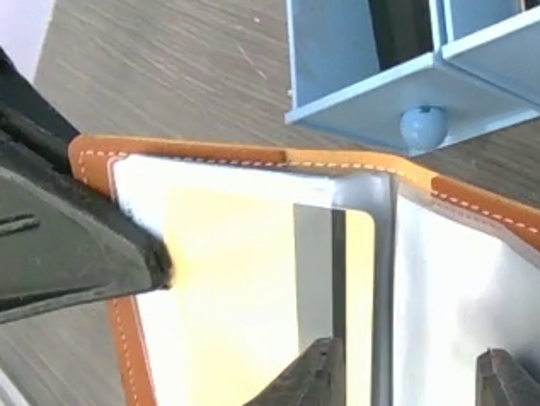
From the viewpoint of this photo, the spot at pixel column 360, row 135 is 12.2 inches away.
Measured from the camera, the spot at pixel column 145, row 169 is 7.3 inches away.
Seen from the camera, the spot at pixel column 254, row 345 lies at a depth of 7.2 inches.
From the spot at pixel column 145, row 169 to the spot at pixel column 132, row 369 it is 2.5 inches.
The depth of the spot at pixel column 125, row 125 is 20.9 inches.
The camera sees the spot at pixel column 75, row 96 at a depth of 23.0 inches.
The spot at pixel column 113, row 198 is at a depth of 7.7 inches.
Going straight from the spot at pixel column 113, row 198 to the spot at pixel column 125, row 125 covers 13.5 inches.
